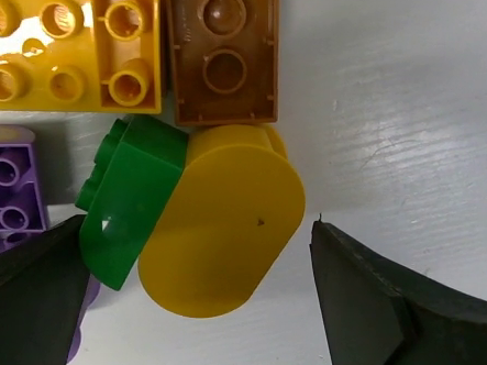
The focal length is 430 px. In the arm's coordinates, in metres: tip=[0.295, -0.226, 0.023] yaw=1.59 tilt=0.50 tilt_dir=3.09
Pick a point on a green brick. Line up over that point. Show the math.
Green brick: at (128, 199)
Spot straight below the gripper: (200, 229)
Error right in the picture ≈ -0.020 m
Error up in the picture ≈ 0.021 m
Picture right, in the arm's axes = (cos(yaw), sin(yaw)) = (cos(1.59), sin(1.59)) = (-0.019, 1.000)
Picture up, in the arm's axes = (-sin(yaw), cos(yaw)) = (-1.000, -0.019)
Move = error right × picture right + error up × picture up = -0.020 × (-0.019, 1.000) + 0.021 × (-1.000, -0.019) = (-0.021, -0.020) m
Goal = tip + move = (0.295, -0.226) + (-0.021, -0.020) = (0.274, -0.246) m
Distance to move = √((-0.021)² + (-0.020)²) = 0.029 m
Lined up before the move (within 0.02 m)? 0.029 ≥ 0.02, so no
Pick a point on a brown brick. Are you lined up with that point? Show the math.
Brown brick: at (220, 18)
Spot straight below the gripper: (200, 229)
Error right in the picture ≈ 0.006 m
Error up in the picture ≈ 0.068 m
Picture right, in the arm's axes = (cos(yaw), sin(yaw)) = (cos(1.59), sin(1.59)) = (-0.019, 1.000)
Picture up, in the arm's axes = (-sin(yaw), cos(yaw)) = (-1.000, -0.019)
Move = error right × picture right + error up × picture up = 0.006 × (-0.019, 1.000) + 0.068 × (-1.000, -0.019) = (-0.068, 0.005) m
Goal = tip + move = (0.295, -0.226) + (-0.068, 0.005) = (0.227, -0.221) m
Distance to move = √((-0.068)² + 0.005²) = 0.068 m
Lined up (within 0.02 m)? 0.068 ≥ 0.02, so no
